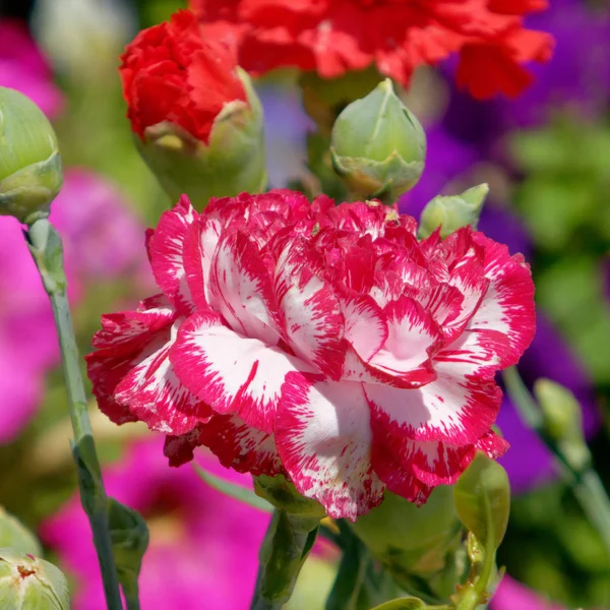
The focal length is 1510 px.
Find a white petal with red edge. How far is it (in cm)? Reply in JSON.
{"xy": [328, 444], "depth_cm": 17.6}
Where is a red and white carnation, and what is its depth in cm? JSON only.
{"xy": [319, 346], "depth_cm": 17.4}
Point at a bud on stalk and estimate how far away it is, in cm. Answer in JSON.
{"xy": [378, 145], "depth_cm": 21.0}
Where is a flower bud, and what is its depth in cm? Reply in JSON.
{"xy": [194, 113], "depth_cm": 21.8}
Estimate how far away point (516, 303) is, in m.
0.183
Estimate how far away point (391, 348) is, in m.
0.177
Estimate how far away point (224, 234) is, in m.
0.180
